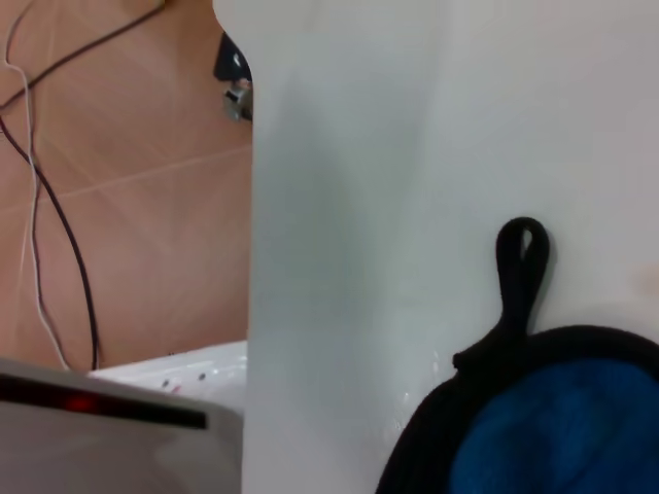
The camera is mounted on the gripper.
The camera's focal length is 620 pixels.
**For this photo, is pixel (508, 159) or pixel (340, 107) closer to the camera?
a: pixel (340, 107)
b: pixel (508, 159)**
b

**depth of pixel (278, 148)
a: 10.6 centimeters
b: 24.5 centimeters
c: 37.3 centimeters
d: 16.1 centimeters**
b

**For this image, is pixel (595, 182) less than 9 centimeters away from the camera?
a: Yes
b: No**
b

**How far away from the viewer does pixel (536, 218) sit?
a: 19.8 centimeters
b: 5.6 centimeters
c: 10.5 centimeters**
a

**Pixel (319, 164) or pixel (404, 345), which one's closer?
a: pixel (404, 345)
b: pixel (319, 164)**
a

